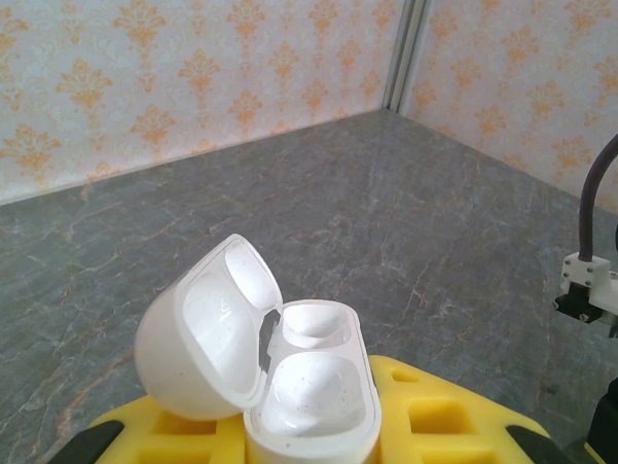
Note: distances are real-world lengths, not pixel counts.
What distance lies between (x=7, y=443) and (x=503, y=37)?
77.0 centimetres

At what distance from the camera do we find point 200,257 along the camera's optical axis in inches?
15.41

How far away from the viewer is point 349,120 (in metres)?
0.709

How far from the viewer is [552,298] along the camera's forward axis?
40.2 centimetres

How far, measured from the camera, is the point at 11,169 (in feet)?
1.455

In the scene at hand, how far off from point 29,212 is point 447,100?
0.678 m

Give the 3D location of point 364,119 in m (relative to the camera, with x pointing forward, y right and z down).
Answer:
(0.723, 0.100, -0.201)

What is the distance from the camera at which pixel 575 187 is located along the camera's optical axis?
63.4cm

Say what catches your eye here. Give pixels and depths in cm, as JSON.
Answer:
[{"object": "white charging case", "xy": [318, 393], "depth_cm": 6.6}]

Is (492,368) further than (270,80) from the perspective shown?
No

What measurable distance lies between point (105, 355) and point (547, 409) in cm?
33.3

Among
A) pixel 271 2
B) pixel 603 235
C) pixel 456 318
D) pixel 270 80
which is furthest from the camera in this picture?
pixel 270 80

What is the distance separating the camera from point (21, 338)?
29.9cm

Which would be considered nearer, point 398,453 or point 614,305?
point 398,453

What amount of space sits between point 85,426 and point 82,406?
0.015m

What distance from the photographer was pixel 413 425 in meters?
0.069

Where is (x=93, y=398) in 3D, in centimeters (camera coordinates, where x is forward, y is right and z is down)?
(27.1, -14.6, 11.2)

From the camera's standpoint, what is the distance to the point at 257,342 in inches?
2.82
